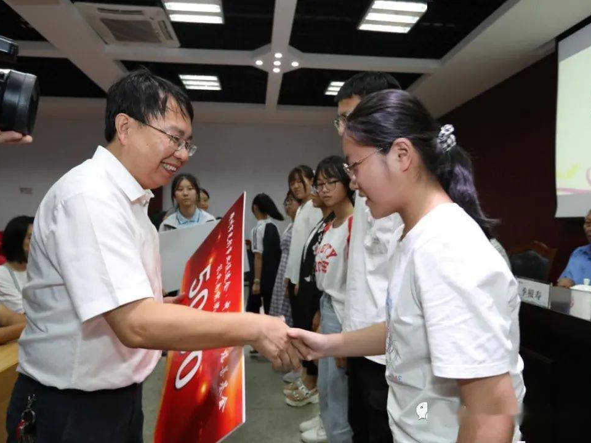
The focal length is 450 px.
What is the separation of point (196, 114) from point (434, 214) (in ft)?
23.9

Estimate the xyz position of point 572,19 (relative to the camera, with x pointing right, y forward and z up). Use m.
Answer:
(2.25, 3.72, 1.64)

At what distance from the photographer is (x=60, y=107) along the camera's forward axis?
729 cm

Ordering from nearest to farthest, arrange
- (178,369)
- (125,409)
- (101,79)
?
(125,409), (178,369), (101,79)

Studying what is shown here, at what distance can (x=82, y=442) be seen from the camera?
0.93 metres

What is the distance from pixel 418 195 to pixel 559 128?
3.88 meters

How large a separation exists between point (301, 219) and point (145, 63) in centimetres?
344

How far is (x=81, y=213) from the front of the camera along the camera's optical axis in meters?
0.85

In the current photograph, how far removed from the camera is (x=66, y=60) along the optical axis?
5198 mm

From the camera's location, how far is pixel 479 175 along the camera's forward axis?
19.6ft

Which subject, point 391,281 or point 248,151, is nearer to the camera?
point 391,281

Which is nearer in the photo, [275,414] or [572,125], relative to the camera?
[275,414]

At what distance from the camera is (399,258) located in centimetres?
85

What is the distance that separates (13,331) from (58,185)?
1.19 metres

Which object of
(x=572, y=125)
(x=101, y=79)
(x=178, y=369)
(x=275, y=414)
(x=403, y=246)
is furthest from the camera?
(x=101, y=79)

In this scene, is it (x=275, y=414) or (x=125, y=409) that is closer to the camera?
(x=125, y=409)

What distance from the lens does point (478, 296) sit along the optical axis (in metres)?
0.65

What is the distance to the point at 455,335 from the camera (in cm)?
66

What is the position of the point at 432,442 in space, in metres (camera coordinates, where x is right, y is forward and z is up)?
(0.23, 0.77, -0.38)

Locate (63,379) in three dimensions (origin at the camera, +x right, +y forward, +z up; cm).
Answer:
(-48, 91, -33)

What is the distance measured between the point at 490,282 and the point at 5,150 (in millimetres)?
9489

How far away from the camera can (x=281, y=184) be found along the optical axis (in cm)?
849

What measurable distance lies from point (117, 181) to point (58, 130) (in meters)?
8.38
